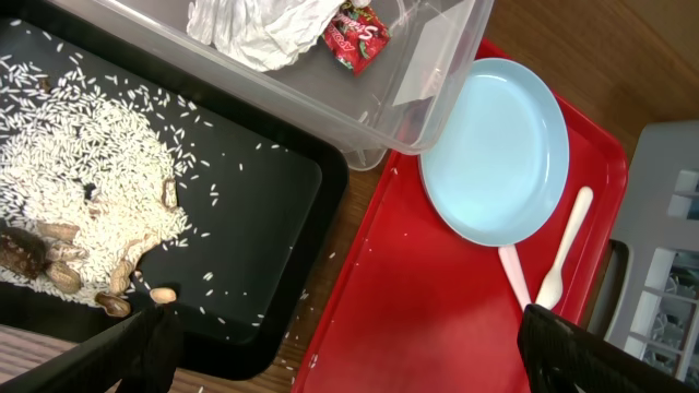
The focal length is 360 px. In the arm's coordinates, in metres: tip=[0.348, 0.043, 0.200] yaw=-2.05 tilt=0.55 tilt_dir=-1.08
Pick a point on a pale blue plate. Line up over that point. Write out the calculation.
Pale blue plate: at (494, 165)
Where the gripper would land: (265, 234)
Error right in the image ≈ 0.232 m
Error up in the image ≈ 0.066 m
Image right, in the arm's axes = (cos(yaw), sin(yaw)) = (cos(-2.05), sin(-2.05)) = (-0.461, -0.887)
Image up, in the arm's axes = (-sin(yaw), cos(yaw)) = (0.887, -0.461)
Move = error right × image right + error up × image up = 0.232 × (-0.461, -0.887) + 0.066 × (0.887, -0.461) = (-0.048, -0.236) m
Goal = tip + move = (0.348, 0.043) + (-0.048, -0.236) = (0.300, -0.193) m
Distance to move = √((-0.048)² + (-0.236)²) = 0.241 m
Lined up before moving (within 0.02 m)? 0.241 ≥ 0.02, so no
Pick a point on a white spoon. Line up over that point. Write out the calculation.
White spoon: at (552, 285)
Where the gripper would land: (265, 234)
Error right in the image ≈ 0.314 m
Error up in the image ≈ -0.064 m
Image right, in the arm's axes = (cos(yaw), sin(yaw)) = (cos(-2.05), sin(-2.05)) = (-0.461, -0.887)
Image up, in the arm's axes = (-sin(yaw), cos(yaw)) = (0.887, -0.461)
Move = error right × image right + error up × image up = 0.314 × (-0.461, -0.887) + (-0.064) × (0.887, -0.461) = (-0.202, -0.249) m
Goal = tip + move = (0.348, 0.043) + (-0.202, -0.249) = (0.146, -0.206) m
Distance to move = √((-0.202)² + (-0.249)²) = 0.321 m
Lined up before moving (within 0.02 m)? 0.321 ≥ 0.02, so no
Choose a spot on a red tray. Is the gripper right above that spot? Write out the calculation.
Red tray: at (416, 333)
Where the gripper would land: (265, 234)
Error right in the image ≈ 0.146 m
Error up in the image ≈ -0.101 m
Image right, in the arm's axes = (cos(yaw), sin(yaw)) = (cos(-2.05), sin(-2.05)) = (-0.461, -0.887)
Image up, in the arm's axes = (-sin(yaw), cos(yaw)) = (0.887, -0.461)
Move = error right × image right + error up × image up = 0.146 × (-0.461, -0.887) + (-0.101) × (0.887, -0.461) = (-0.157, -0.083) m
Goal = tip + move = (0.348, 0.043) + (-0.157, -0.083) = (0.191, -0.040) m
Distance to move = √((-0.157)² + (-0.083)²) = 0.178 m
Lined up (within 0.02 m)? 0.178 ≥ 0.02, so no
